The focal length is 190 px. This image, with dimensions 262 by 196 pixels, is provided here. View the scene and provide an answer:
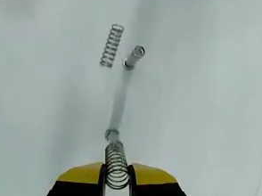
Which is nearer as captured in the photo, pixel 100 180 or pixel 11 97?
pixel 100 180

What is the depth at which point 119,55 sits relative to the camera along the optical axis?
227 mm

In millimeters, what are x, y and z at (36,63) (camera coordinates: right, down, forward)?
(-116, -41, 208)

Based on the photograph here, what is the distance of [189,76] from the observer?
244 millimetres

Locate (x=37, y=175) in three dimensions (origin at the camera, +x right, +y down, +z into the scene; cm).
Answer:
(-11.6, 10.1, 20.6)

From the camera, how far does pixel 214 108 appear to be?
0.822ft

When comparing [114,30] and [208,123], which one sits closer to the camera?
[114,30]

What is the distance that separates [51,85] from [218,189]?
0.29m

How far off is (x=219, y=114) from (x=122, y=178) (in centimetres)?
19.1

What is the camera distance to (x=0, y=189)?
19.5 centimetres

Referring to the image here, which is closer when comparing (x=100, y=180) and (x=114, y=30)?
(x=100, y=180)

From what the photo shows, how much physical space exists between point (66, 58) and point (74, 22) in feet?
0.16

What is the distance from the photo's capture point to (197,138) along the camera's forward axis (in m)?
0.24

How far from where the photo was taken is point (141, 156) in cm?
23.0

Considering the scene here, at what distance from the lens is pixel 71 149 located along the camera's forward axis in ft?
0.70

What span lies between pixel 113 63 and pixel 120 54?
14mm

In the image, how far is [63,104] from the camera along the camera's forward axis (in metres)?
0.21
